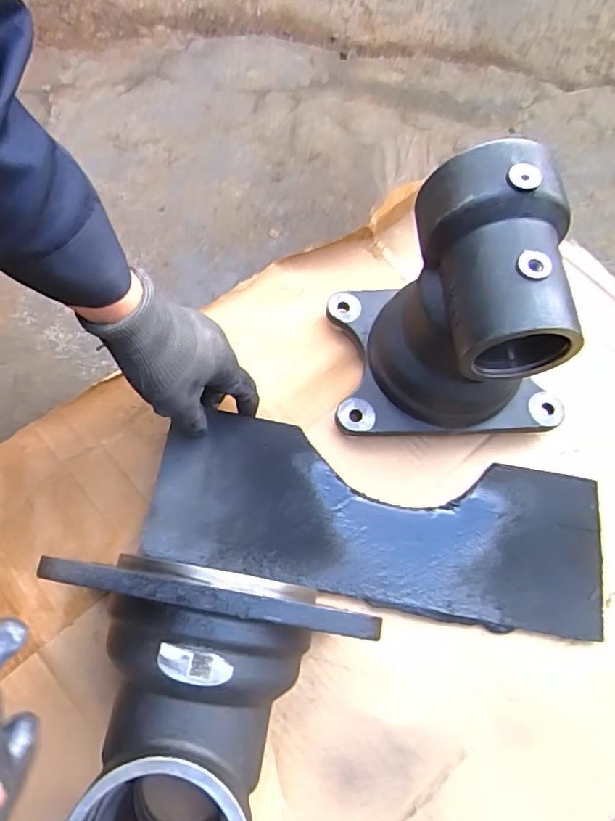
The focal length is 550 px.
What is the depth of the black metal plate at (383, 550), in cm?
48.8
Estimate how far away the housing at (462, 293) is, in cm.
45.1
